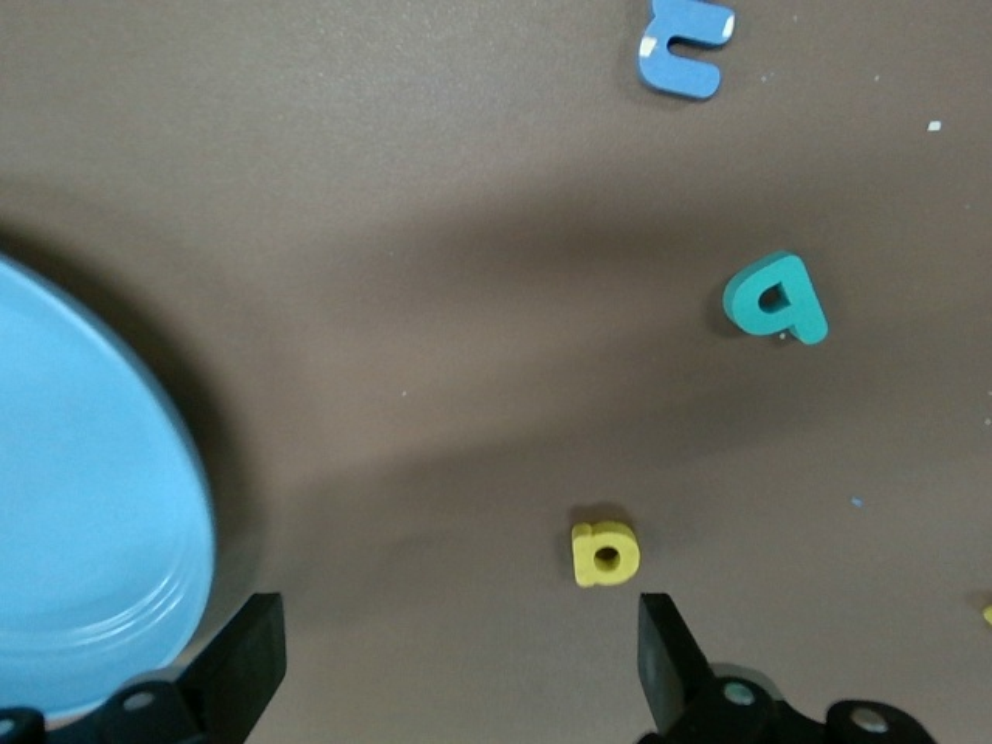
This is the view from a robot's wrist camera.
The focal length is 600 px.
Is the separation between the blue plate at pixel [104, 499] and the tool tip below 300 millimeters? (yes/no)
Yes
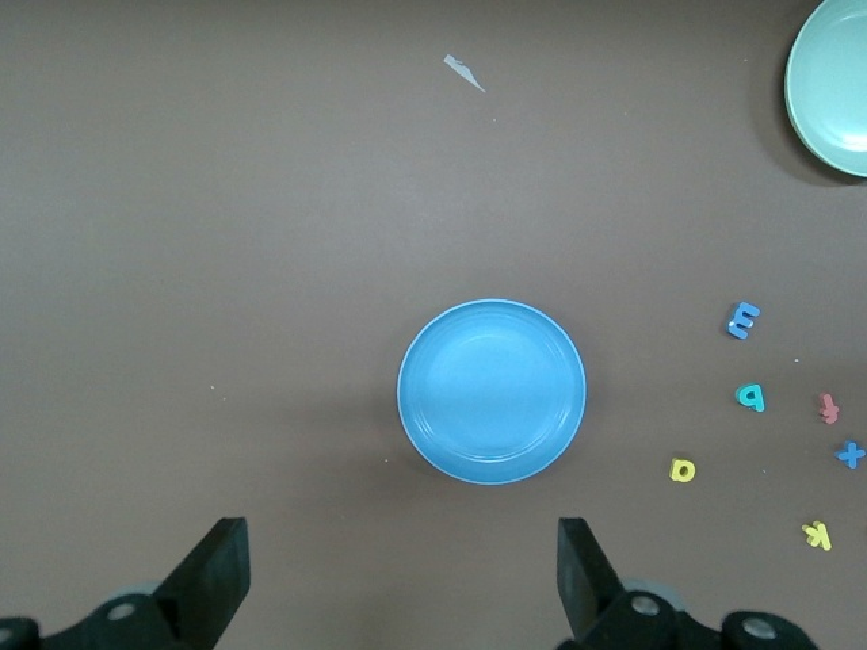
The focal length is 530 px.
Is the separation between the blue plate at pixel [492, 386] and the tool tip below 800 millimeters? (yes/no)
Yes
